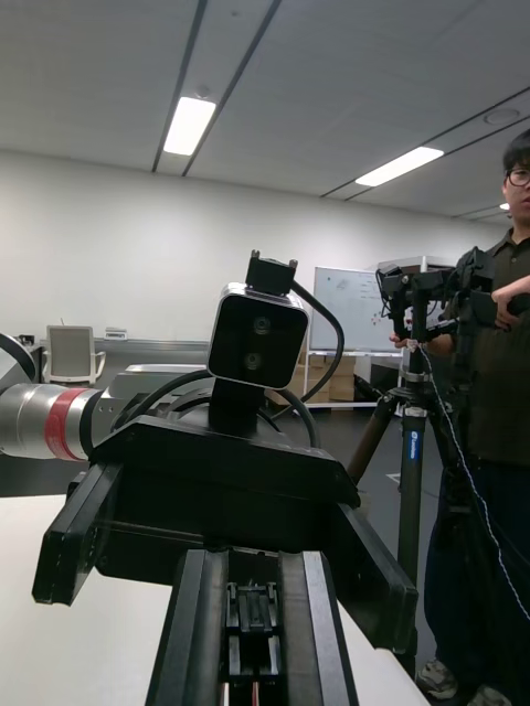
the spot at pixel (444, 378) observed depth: 0.9 metres.
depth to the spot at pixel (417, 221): 6.1 metres.
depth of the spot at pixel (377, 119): 3.5 metres.
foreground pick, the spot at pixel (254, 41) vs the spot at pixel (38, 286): The spot at pixel (254, 41).
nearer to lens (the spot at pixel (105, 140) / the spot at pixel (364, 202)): The spot at pixel (105, 140).
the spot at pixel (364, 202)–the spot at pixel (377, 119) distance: 2.4 metres.
